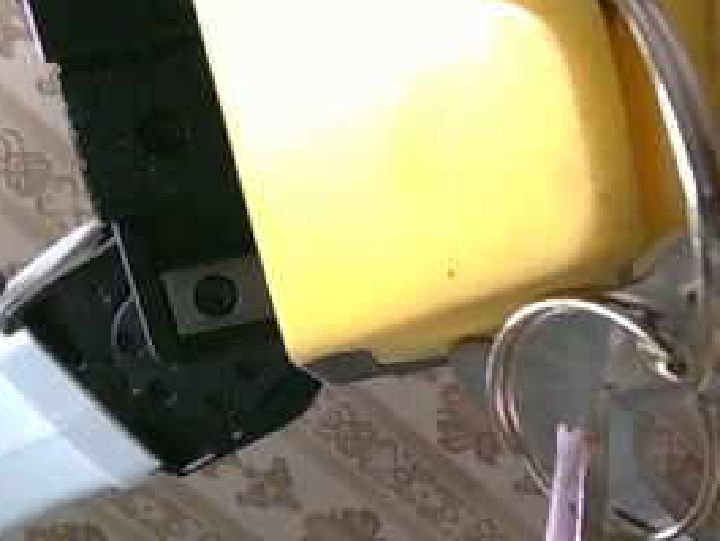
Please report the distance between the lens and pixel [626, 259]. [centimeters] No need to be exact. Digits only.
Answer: 6
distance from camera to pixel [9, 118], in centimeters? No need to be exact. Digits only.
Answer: 69
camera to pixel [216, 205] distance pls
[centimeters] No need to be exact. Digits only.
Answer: 14
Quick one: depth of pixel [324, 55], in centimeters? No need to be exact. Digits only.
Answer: 7
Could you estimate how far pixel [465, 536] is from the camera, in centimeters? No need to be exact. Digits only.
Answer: 77
